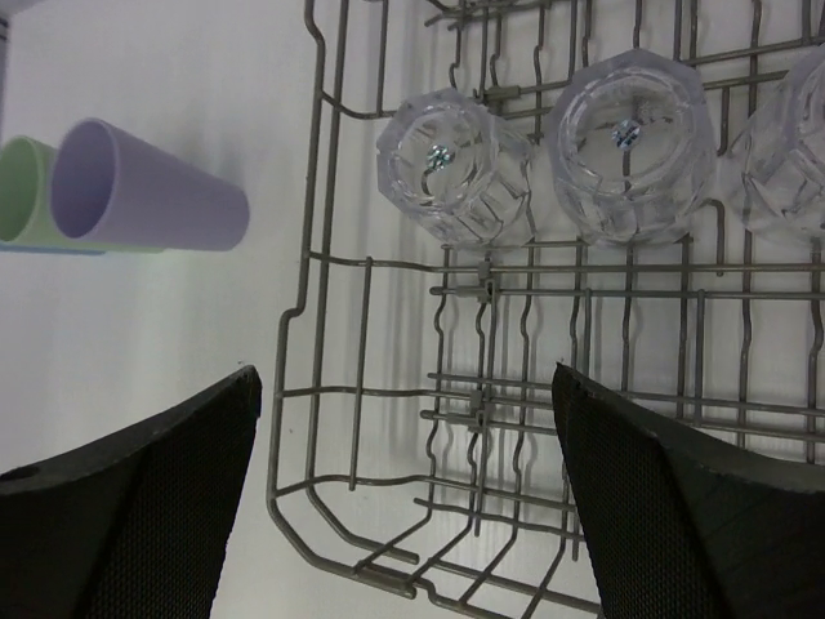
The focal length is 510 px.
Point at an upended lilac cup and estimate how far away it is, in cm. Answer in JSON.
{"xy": [121, 192], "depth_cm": 32.9}
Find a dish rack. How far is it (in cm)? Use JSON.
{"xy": [480, 529], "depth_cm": 32.4}
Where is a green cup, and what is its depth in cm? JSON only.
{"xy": [41, 231], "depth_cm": 38.5}
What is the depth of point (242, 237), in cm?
44.5
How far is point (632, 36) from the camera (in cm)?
29.9
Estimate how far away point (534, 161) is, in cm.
32.2
